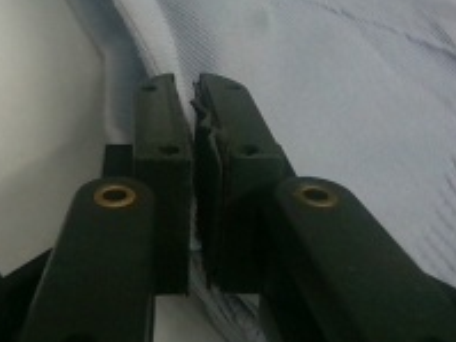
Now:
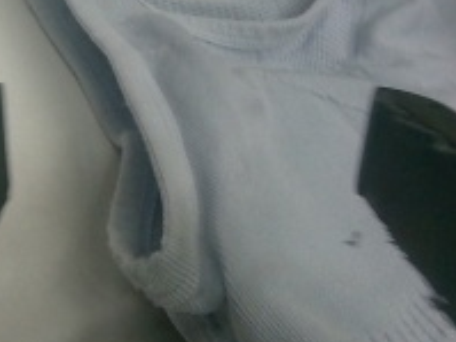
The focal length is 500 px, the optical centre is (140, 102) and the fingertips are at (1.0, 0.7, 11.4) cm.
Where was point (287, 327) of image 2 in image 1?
[312, 157]
